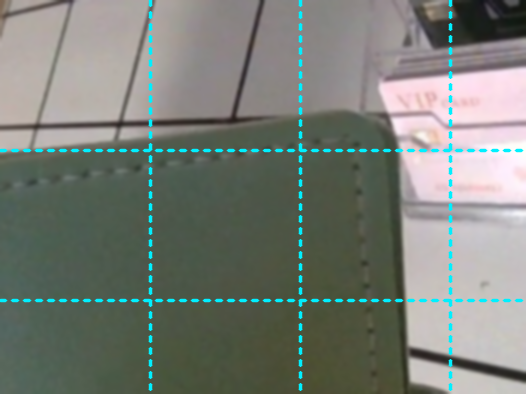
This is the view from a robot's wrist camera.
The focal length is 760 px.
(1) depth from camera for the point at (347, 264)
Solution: I'd say 0.086 m.
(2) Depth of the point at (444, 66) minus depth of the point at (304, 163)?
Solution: Close to 0.185 m.
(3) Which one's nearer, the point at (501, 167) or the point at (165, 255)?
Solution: Pretty sure it's the point at (165, 255).
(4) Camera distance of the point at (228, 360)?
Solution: Approximately 0.088 m.
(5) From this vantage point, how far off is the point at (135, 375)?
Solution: The depth is 0.088 m.
